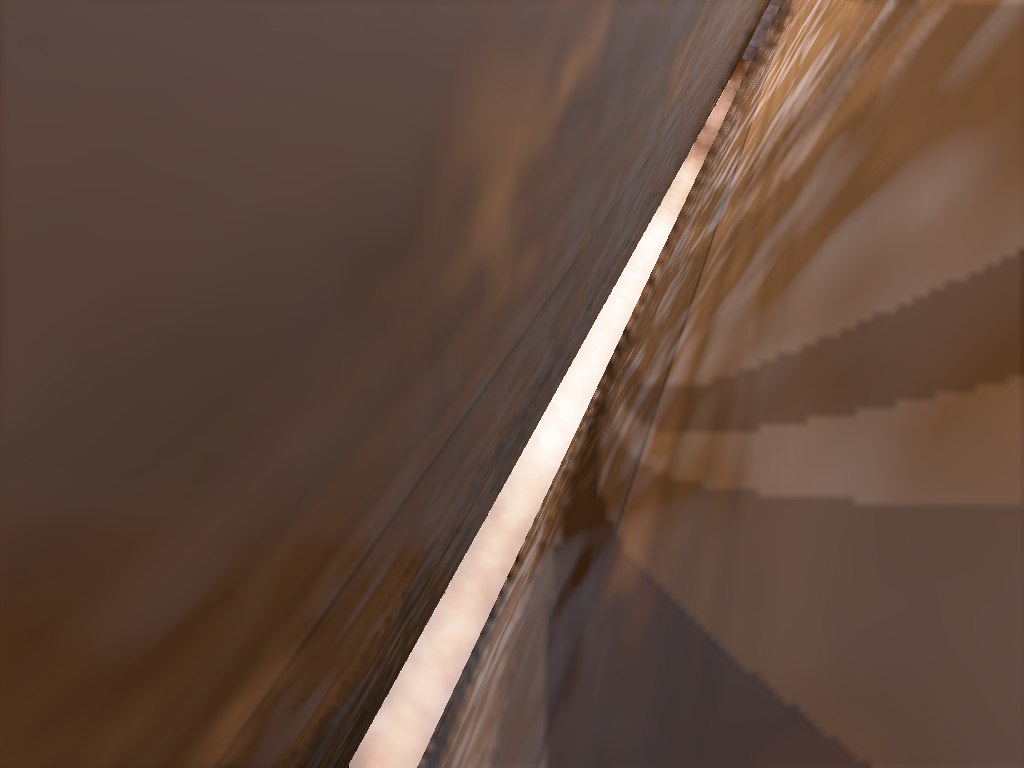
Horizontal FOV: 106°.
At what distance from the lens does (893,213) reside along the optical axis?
7.9 cm

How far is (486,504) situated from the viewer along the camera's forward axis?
56.4 cm

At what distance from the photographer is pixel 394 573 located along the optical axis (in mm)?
200

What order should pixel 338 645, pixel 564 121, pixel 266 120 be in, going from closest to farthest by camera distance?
pixel 266 120 < pixel 564 121 < pixel 338 645

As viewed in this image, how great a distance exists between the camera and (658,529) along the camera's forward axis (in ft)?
0.38

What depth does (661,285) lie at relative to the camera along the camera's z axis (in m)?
0.57

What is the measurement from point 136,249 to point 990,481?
3.29 inches

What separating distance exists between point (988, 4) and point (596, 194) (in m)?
0.15

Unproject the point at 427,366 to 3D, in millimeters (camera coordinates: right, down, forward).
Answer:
(-24, -5, 108)

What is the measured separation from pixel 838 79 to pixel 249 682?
311 millimetres

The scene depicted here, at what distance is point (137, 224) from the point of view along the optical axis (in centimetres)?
3.3

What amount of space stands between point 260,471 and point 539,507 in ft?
2.33

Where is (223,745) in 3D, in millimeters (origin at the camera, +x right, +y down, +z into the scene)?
(-77, 96, 103)

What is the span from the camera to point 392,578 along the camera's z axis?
7.92 inches

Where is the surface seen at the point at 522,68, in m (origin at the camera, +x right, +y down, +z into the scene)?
(0.002, -0.065, 0.080)

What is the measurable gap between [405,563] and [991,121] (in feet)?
0.82

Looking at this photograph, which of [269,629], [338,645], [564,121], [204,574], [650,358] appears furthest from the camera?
[650,358]

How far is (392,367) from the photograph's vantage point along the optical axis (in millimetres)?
89

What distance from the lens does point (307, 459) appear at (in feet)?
0.25

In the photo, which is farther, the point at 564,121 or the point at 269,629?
the point at 564,121

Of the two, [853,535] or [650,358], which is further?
[650,358]

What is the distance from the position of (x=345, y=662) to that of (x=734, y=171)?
0.51 metres

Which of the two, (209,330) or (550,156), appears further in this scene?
(550,156)
